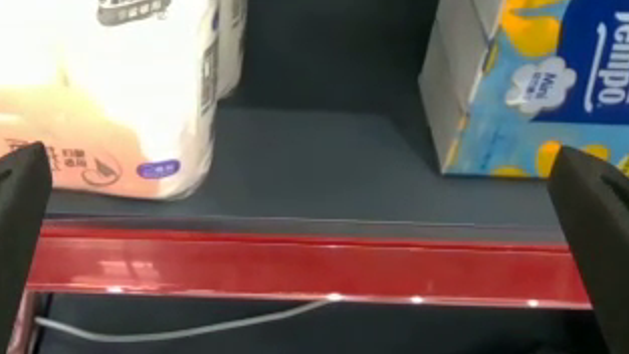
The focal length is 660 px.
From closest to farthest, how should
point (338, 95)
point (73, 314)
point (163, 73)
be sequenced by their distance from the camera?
point (163, 73), point (338, 95), point (73, 314)

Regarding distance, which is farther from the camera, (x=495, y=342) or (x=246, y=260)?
(x=495, y=342)

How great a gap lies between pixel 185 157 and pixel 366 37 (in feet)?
0.67

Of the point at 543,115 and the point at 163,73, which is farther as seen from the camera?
the point at 543,115

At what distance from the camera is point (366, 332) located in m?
0.79

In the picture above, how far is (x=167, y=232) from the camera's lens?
372 mm

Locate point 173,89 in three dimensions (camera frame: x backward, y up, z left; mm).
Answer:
(-328, 44, 71)

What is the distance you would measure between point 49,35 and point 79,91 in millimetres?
33

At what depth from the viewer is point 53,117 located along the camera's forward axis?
33.4 centimetres

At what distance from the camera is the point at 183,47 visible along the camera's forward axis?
1.032 feet

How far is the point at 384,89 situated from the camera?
46.7 cm

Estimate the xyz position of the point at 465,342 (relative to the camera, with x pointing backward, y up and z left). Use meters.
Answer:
(-0.800, -0.196, -0.176)

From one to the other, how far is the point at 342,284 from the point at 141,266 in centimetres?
11.7

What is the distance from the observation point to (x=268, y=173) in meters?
0.40

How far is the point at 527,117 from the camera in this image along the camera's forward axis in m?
0.38

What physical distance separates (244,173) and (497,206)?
151 millimetres

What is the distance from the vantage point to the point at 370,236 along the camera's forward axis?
0.39 metres

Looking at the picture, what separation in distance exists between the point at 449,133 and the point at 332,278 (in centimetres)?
11.0

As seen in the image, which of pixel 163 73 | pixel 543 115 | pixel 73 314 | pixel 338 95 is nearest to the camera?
pixel 163 73

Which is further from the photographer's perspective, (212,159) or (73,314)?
(73,314)

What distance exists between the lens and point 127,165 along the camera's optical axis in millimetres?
354

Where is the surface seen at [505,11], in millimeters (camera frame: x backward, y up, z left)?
(-328, 79, -90)

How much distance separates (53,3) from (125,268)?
0.510 feet
